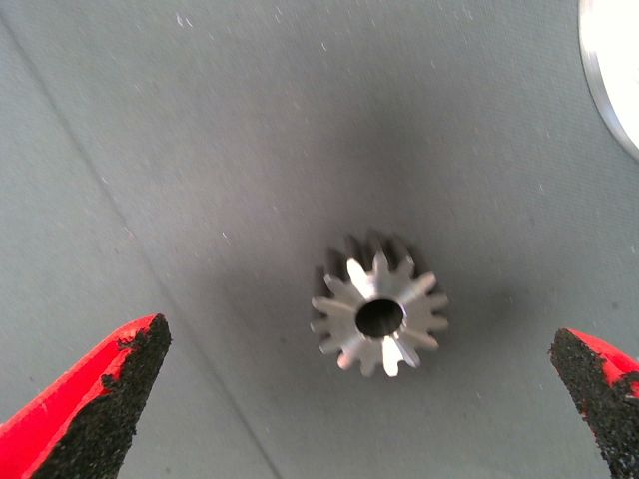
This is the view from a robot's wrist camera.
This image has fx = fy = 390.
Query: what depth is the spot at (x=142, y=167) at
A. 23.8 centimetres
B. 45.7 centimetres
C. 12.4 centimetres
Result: C
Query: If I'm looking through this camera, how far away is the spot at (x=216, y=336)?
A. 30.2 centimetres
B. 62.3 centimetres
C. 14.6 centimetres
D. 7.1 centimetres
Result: C
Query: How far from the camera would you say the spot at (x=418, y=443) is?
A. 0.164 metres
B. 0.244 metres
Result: A
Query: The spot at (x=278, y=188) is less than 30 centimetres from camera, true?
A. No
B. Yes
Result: B
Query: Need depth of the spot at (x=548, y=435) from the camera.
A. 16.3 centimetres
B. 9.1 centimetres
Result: A
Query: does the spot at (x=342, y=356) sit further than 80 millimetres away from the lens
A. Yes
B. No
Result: A
